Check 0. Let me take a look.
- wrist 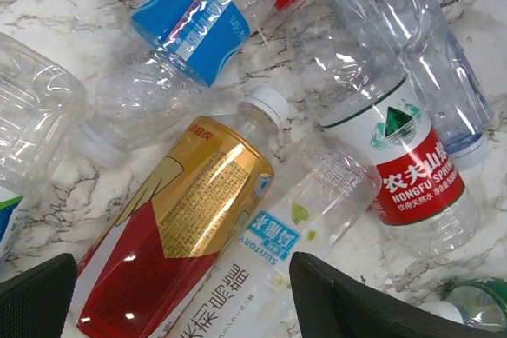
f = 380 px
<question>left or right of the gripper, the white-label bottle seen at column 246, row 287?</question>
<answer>right</answer>
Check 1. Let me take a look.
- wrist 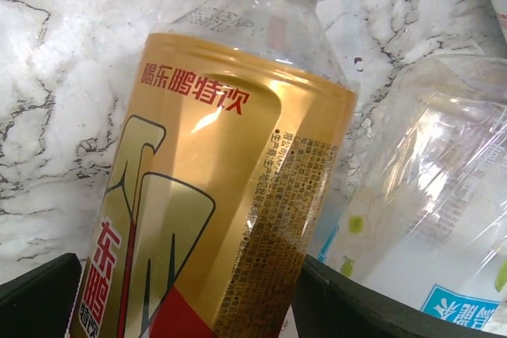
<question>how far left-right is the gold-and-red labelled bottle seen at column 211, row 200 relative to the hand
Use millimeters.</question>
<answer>right: 10 millimetres</answer>
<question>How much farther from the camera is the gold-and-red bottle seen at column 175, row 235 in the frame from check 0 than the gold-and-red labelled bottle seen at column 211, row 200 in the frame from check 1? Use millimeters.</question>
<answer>114 millimetres</answer>
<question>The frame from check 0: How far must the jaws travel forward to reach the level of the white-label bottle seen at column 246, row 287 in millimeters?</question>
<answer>29 millimetres</answer>
